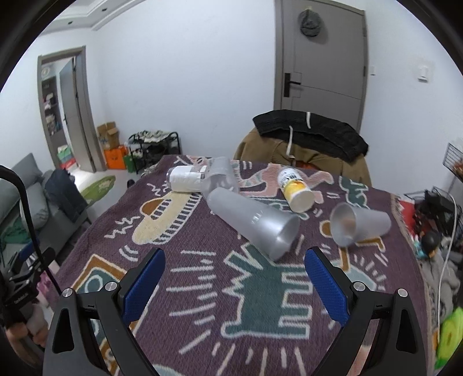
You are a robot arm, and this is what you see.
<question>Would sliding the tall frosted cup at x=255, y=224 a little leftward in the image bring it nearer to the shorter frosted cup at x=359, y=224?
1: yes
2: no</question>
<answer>2: no</answer>
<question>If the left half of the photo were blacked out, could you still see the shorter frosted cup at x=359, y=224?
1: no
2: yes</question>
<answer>2: yes</answer>
